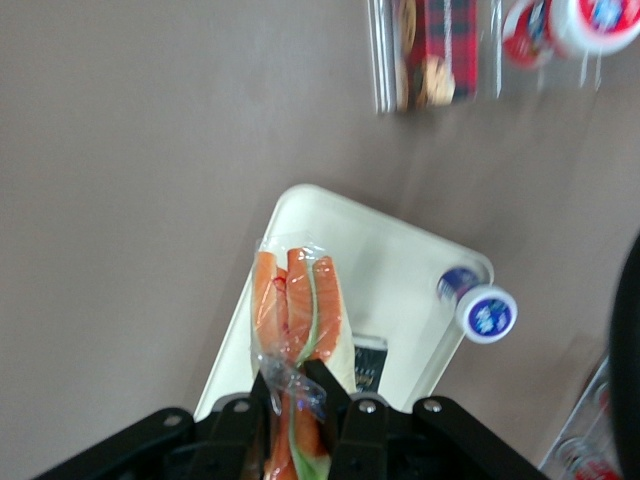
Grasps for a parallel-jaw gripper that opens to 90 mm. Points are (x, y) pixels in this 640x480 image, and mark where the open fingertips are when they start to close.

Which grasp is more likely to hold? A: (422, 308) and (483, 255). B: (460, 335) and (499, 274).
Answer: B

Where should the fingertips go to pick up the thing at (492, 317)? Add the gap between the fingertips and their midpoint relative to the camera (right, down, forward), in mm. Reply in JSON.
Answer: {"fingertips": [[456, 330], [497, 277]], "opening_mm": 70, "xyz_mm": [159, 67, 401]}

